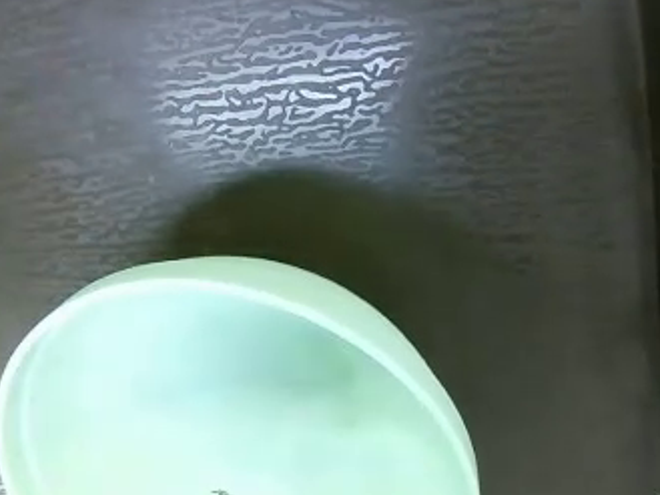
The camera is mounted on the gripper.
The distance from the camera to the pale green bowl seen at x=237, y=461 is 19.2 cm.
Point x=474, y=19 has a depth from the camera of 15.8 cm.
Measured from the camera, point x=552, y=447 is 19.7 cm away.
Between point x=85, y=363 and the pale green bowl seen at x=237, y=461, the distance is 5.1 cm.
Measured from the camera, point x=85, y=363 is 16.9 cm away.
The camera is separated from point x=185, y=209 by 18.5 cm.
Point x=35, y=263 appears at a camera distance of 19.8 cm.
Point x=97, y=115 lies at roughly 17.8 cm from the camera.
